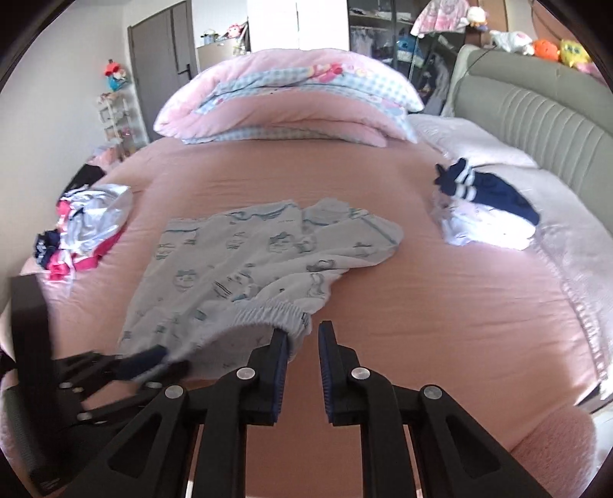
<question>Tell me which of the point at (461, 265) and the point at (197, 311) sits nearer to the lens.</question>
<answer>point at (197, 311)</answer>
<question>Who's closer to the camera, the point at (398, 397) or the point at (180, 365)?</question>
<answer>point at (398, 397)</answer>
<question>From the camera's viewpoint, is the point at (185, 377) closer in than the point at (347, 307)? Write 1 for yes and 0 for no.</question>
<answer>1</answer>
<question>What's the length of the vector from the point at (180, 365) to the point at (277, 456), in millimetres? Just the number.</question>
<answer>118</answer>
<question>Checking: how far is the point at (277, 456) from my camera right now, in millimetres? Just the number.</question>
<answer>158</answer>
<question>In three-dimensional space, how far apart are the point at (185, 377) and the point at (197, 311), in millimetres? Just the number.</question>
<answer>93</answer>
